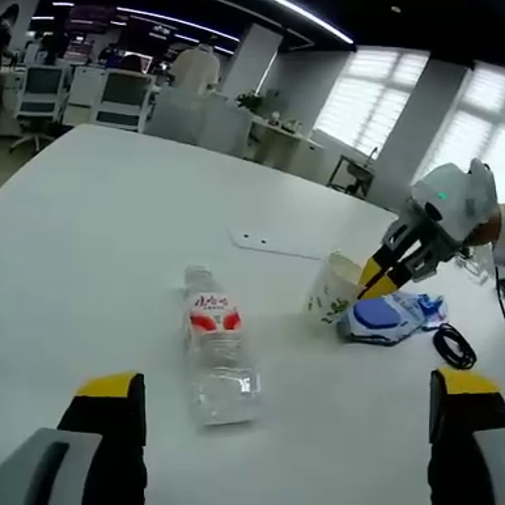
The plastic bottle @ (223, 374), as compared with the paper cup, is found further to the left in the image.
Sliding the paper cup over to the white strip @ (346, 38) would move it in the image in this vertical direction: up.
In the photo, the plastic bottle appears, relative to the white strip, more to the left.
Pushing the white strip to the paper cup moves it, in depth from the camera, closer
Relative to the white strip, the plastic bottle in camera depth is closer.
